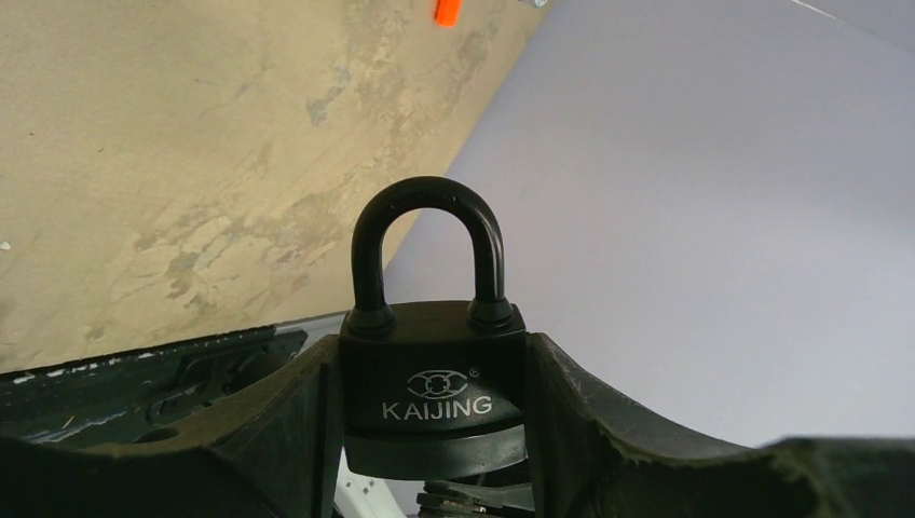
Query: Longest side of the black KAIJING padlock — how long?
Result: 3.2 in
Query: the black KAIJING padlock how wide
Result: 2.0 in
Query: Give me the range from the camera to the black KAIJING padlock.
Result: 4.8 in
